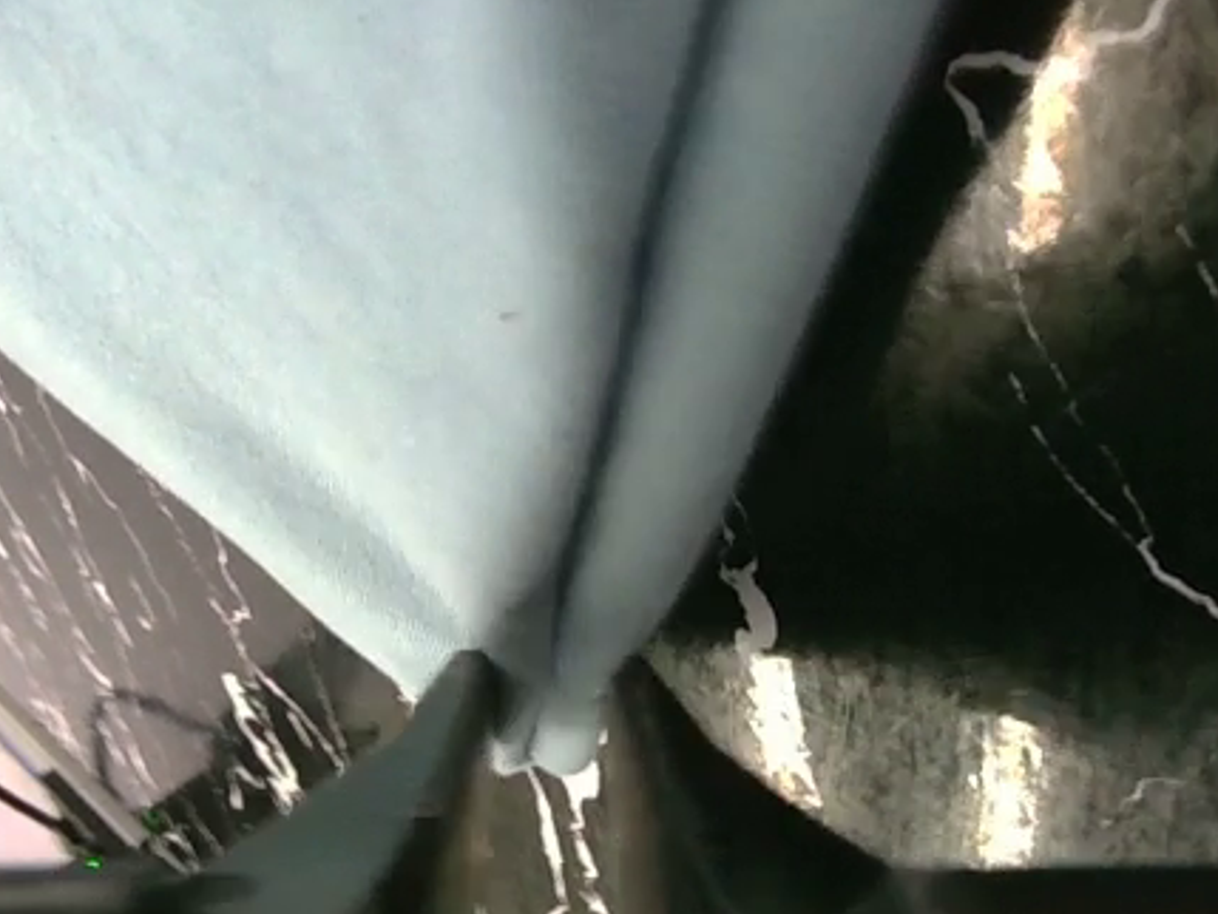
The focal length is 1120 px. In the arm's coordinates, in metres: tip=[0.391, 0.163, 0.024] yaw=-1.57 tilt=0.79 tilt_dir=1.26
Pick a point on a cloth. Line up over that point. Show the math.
Cloth: at (401, 177)
Where the gripper would land: (549, 673)
Offset right in the image ≈ -0.025 m
Offset up in the image ≈ 0.061 m
Image right, in the arm's axes = (cos(yaw), sin(yaw)) = (cos(-1.57), sin(-1.57)) = (0.001, -1.000)
Image up, in the arm's axes = (-sin(yaw), cos(yaw)) = (1.000, 0.001)
Move = offset right × image right + offset up × image up = -0.025 × (0.001, -1.000) + 0.061 × (1.000, 0.001) = (0.061, 0.025) m
Target = tip + move = (0.391, 0.163) + (0.061, 0.025) = (0.452, 0.188) m
Distance to move = √(0.061² + 0.025²) = 0.066 m
Already lined up (within 0.02 m)? 0.066 ≥ 0.02, so no
